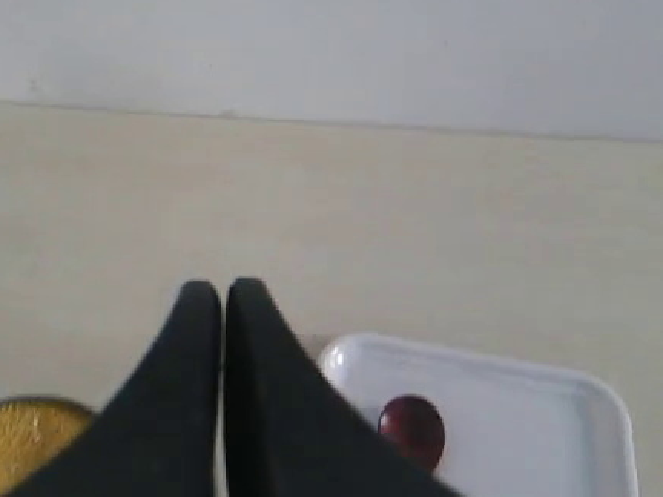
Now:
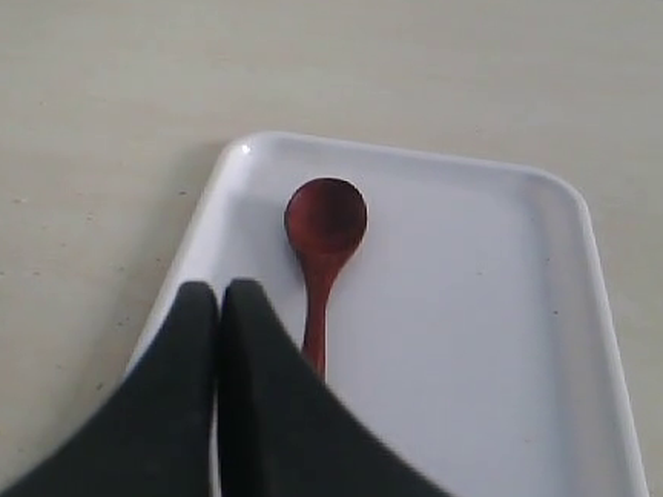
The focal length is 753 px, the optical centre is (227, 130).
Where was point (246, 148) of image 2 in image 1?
[340, 356]
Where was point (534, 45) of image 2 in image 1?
[589, 212]
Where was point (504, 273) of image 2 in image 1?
[560, 490]
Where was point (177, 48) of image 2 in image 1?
[270, 225]
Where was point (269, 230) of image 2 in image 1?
hidden
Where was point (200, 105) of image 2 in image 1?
[296, 295]
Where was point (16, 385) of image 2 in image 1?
out of view
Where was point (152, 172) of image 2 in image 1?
hidden
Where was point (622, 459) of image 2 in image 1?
out of view
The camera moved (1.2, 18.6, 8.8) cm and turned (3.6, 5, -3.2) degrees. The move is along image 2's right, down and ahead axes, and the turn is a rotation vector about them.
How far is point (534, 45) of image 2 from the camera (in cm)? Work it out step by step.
Match in image 1: (589, 212)
Lens distortion: small
With the camera's turn undone = (589, 212) rotated by (-3.6, -5, 3.2) degrees = (508, 274)
Parallax in y = 274 - 45 = 229 px
Pixels from centre = 274 - 130 = 144 px
Depth = (focal length * move down - pixels from centre * move ahead) / parallax = (753 * 18.6 - 144 * 8.8) / 229 = (14005.8 - 1267.2) / 229 = 12738.6 / 229 = 55.6 cm
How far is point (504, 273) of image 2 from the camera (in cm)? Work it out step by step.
Match in image 1: (560, 490)
Lens distortion: small
With the camera's turn undone = (560, 490) rotated by (-3.6, -5, 3.2) degrees = (472, 553)
Parallax in y = 553 - 273 = 280 px
Pixels from centre = 553 - 130 = 423 px
Depth = (focal length * move down - pixels from centre * move ahead) / parallax = (753 * 18.6 - 423 * 8.8) / 280 = (14005.8 - 3722.4) / 280 = 10283.4 / 280 = 36.7 cm
